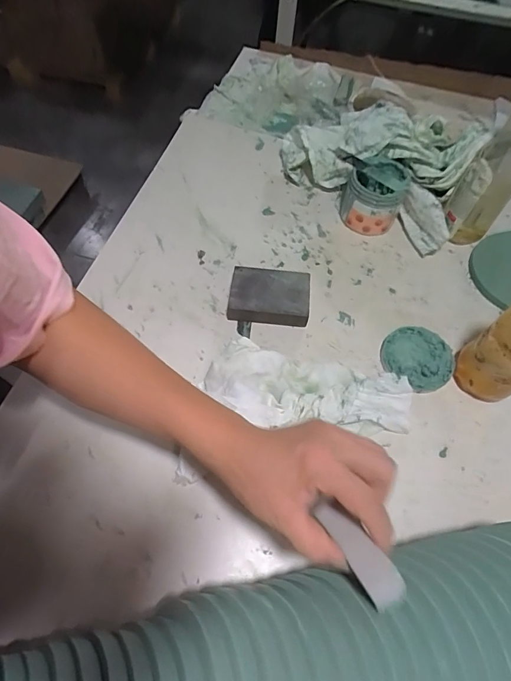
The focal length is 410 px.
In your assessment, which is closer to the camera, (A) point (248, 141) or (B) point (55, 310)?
(B) point (55, 310)

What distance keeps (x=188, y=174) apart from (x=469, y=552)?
619 millimetres

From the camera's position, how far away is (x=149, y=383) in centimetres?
32.7

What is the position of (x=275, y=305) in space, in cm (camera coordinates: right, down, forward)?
(2.4, -4.2, 49.5)

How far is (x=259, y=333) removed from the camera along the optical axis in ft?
1.646

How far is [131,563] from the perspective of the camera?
37.7cm

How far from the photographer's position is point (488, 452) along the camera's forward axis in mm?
448

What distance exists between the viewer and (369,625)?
0.269 metres

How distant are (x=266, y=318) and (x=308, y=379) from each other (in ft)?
0.308

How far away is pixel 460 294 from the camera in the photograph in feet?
1.800

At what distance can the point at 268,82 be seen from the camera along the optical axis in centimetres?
78.1

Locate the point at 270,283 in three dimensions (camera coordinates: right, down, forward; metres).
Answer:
(0.019, -0.072, 0.511)

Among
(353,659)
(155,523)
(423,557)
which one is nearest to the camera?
(353,659)

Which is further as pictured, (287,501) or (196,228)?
(196,228)

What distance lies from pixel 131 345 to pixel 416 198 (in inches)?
17.76

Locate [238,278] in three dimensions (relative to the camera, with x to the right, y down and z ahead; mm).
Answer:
(-21, -79, 513)

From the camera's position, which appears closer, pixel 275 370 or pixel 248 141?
pixel 275 370

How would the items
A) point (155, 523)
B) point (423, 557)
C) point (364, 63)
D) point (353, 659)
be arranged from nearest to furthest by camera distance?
point (353, 659)
point (423, 557)
point (155, 523)
point (364, 63)

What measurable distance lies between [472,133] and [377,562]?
535 mm

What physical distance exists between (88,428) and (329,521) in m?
0.273

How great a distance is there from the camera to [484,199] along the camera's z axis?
526 millimetres

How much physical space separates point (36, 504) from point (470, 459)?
44.9 centimetres

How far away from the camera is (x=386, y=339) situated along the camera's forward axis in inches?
19.62
